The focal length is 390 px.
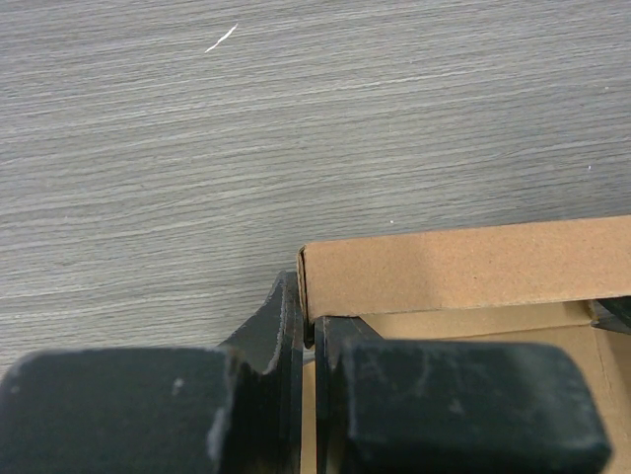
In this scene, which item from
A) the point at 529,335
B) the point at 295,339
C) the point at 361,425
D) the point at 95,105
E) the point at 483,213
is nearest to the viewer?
the point at 361,425

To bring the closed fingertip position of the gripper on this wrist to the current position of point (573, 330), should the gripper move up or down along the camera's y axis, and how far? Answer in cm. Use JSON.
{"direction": "down", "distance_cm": 2.3}

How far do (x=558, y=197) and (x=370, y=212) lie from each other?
96mm

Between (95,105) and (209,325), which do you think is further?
(95,105)

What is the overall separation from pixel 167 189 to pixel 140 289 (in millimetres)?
54

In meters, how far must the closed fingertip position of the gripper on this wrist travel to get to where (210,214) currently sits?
0.078

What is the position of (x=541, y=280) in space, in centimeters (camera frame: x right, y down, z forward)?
(6.0, 1.1, 10.3)

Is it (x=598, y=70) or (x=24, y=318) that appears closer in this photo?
(x=24, y=318)

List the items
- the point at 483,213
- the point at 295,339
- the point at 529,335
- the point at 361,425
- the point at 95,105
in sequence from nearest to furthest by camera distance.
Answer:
the point at 361,425
the point at 295,339
the point at 529,335
the point at 483,213
the point at 95,105

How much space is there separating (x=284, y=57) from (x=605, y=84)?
17.7 cm

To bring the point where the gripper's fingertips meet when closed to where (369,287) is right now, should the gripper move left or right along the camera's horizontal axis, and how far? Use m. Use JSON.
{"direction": "right", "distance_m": 0.018}

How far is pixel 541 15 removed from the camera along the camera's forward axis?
0.221m

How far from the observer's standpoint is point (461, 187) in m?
0.197

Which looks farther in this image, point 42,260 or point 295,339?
point 42,260

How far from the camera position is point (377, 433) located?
30 mm

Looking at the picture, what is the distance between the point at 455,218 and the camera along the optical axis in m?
0.193

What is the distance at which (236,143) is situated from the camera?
20.8 centimetres

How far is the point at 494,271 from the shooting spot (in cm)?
10.5

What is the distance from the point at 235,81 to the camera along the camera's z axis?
0.715 ft

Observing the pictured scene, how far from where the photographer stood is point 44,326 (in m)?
0.188

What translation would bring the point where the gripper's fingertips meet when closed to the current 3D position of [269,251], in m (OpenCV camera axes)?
(-0.020, -0.012, 0.044)

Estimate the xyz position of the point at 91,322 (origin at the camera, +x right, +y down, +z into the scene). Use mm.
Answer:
(-110, 41, 188)

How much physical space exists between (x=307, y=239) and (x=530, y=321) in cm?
11.0

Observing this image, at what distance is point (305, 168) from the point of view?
0.203 meters

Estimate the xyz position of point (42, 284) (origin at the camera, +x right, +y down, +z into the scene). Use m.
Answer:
(-0.138, 0.023, 0.193)

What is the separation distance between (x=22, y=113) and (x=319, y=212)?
181mm
